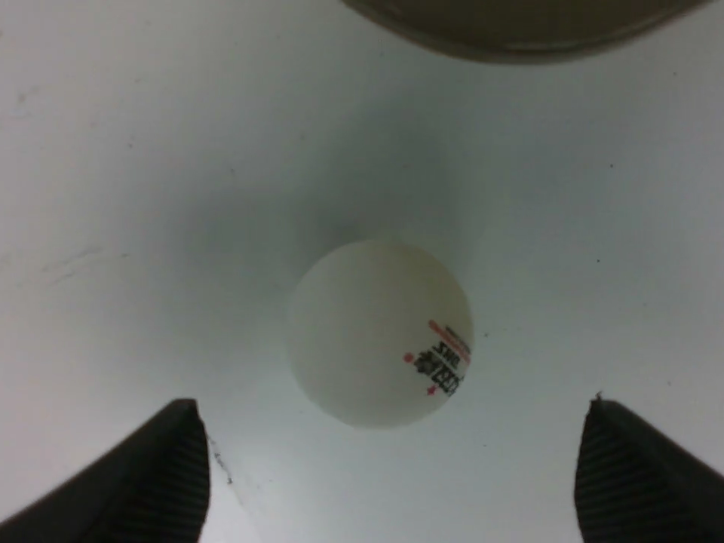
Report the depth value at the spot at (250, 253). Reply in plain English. The spot at (250, 253) appears at a camera distance of 16.0cm.
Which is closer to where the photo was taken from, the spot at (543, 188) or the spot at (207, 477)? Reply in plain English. Measured from the camera, the closer of the spot at (543, 188) and the spot at (207, 477) is the spot at (207, 477).
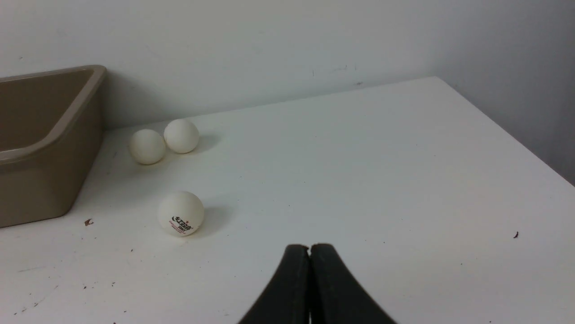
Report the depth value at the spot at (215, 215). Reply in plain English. The spot at (215, 215) appears at a camera distance of 39.7cm.
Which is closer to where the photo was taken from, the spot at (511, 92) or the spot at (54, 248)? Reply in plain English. Measured from the camera, the closer of the spot at (511, 92) and the spot at (54, 248) is the spot at (54, 248).
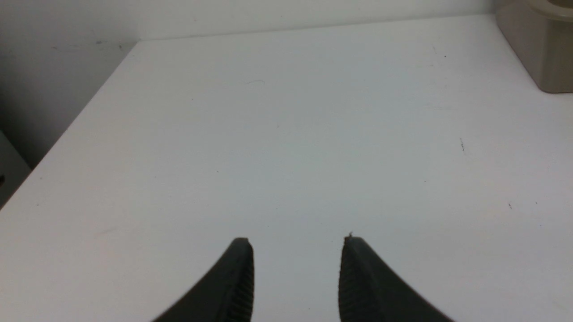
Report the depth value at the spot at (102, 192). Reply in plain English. The spot at (102, 192) appears at a camera distance of 34.5cm.
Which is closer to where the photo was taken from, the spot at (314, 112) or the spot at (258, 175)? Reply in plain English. Measured from the camera, the closer of the spot at (314, 112) and the spot at (258, 175) is the spot at (258, 175).
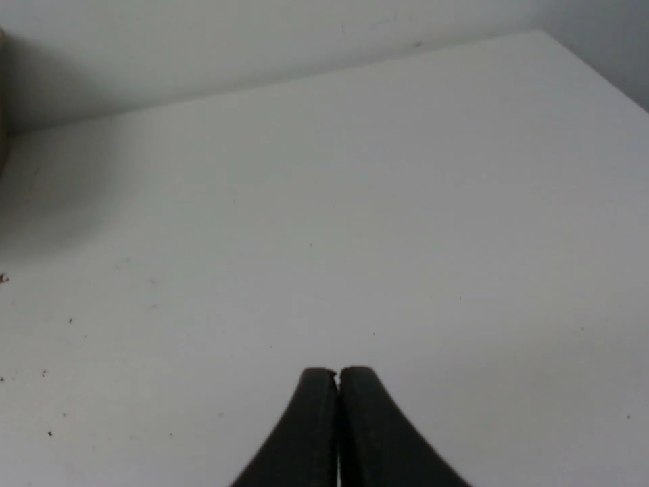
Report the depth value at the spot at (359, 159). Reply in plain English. The spot at (359, 159) appears at a camera distance of 45.5cm.
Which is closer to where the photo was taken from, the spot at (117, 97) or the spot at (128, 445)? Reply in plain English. Measured from the camera, the closer of the spot at (117, 97) and the spot at (128, 445) is the spot at (128, 445).
